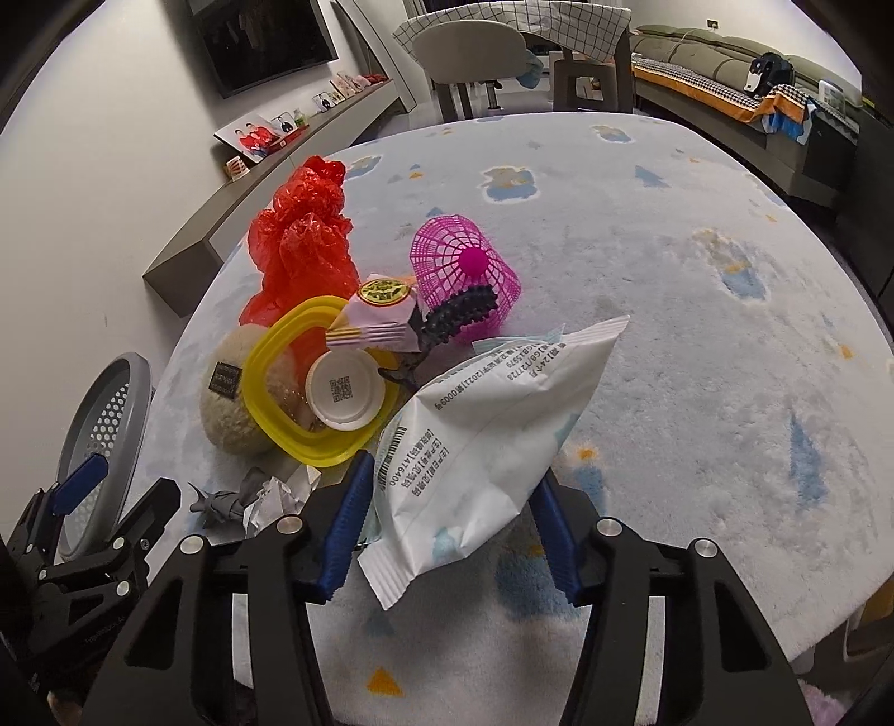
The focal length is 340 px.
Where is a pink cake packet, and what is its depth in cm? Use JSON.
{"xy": [377, 313], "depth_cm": 10.9}
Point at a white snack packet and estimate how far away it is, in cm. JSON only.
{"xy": [464, 454], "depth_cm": 9.8}
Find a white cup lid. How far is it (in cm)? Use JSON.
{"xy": [346, 386], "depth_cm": 17.0}
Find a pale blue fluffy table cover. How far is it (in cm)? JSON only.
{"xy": [737, 419], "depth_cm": 12.9}
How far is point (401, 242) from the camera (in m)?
0.264
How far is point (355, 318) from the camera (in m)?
0.108
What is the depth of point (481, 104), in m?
2.052
